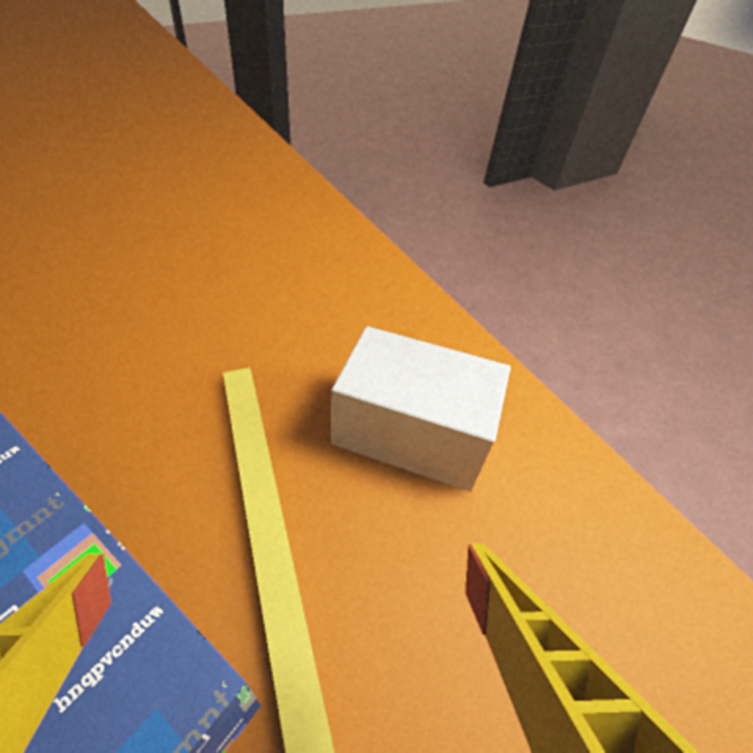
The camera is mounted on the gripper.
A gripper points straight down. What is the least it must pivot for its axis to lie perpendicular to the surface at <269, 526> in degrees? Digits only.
0
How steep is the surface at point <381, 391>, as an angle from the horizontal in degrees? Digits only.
0
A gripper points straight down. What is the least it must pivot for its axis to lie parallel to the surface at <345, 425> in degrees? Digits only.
0
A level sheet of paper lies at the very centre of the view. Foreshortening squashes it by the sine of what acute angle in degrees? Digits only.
47
